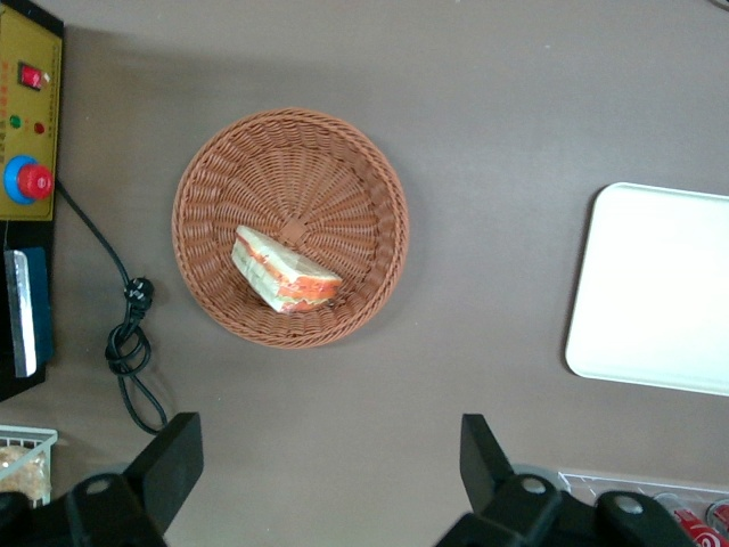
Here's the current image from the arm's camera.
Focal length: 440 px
**Check whether the camera can see a sandwich. Format: JSON**
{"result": true}

**In this picture, how far from the camera is the spot at column 424, row 529 (inches)? No need to be exact. Format: JSON**
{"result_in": 25}

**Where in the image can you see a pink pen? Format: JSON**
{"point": null}

**Is distance camera to the spot at column 635, row 75 smaller than 17 inches? Format: JSON**
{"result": false}

**Estimate how far from the lens the basket @ column 341, row 171 is. Report lengths in inches. No need to be exact. Format: JSON**
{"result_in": 22}

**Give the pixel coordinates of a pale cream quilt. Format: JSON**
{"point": null}

